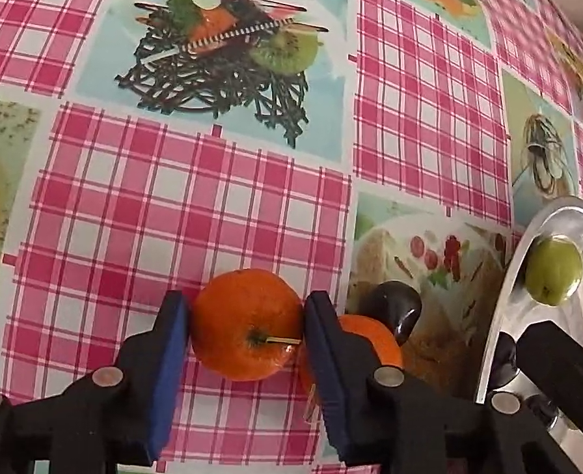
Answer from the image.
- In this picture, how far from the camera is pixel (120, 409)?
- 7 cm.
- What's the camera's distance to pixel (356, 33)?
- 19 cm.
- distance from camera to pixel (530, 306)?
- 22 cm.
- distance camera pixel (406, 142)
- 19 cm.
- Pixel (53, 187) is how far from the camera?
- 12 cm.
